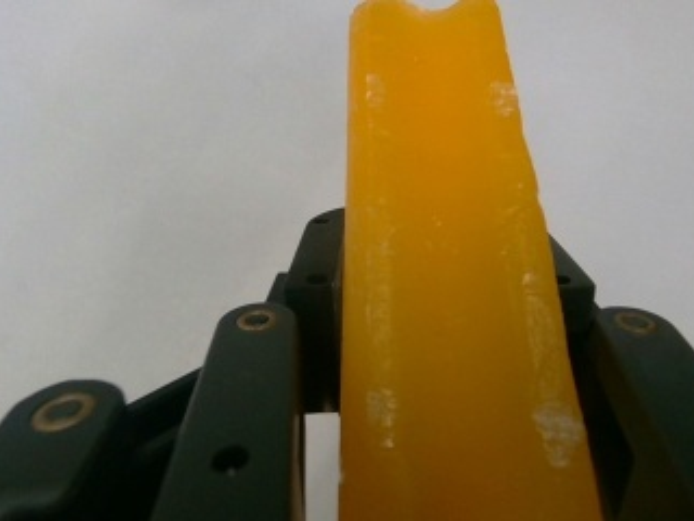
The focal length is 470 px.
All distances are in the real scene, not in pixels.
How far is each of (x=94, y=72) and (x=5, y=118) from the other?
3.7 cm

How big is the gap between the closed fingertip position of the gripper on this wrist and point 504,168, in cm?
2.9

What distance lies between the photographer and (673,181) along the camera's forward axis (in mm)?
183

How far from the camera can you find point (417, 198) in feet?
0.276

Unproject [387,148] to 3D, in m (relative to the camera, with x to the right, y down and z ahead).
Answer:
(0.008, -0.021, 0.089)

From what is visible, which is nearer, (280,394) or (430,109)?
(280,394)

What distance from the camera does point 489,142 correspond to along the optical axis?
0.292 ft

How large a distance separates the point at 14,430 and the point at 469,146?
0.082 metres

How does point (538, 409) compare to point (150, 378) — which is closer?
point (538, 409)

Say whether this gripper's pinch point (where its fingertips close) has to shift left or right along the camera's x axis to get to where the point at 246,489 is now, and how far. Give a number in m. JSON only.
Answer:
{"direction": "left", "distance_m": 0.025}

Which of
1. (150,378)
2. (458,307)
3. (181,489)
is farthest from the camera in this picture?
(150,378)

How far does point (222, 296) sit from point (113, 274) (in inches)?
1.61

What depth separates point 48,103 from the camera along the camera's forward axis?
7.61 inches

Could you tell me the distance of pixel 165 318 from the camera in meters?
0.179

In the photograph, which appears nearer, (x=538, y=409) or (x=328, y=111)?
(x=538, y=409)

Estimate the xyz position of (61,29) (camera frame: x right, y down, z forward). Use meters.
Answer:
(-0.113, -0.093, 0.198)

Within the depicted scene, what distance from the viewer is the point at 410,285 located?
0.076 meters

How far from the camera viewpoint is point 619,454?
6.4 cm

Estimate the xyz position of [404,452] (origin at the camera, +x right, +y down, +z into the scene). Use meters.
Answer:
(0.008, 0.027, 0.065)

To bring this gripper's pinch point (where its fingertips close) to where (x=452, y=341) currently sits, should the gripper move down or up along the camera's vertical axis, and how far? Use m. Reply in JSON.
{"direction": "down", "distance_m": 0.017}

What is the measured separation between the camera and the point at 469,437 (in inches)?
2.56

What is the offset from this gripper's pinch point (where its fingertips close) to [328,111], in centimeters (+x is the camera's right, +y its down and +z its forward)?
(-2.1, -5.5, 8.3)

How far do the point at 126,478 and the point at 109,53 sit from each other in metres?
0.184

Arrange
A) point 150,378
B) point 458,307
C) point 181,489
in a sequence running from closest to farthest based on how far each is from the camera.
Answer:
point 181,489 < point 458,307 < point 150,378

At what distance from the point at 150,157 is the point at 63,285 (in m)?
0.057

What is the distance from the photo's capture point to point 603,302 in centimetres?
17.6

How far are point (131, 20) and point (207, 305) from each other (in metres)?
0.121
